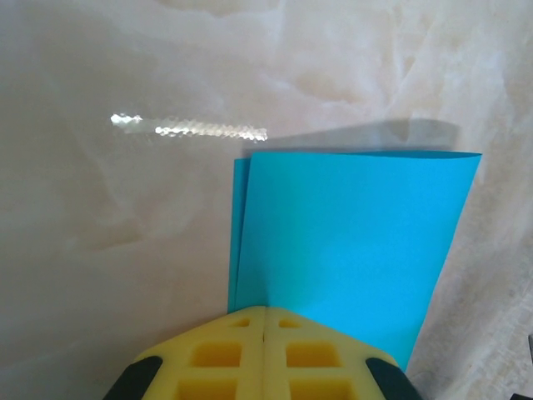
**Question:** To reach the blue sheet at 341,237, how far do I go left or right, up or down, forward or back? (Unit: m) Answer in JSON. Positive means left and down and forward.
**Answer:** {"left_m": -0.022, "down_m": -0.023, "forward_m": 0.010}

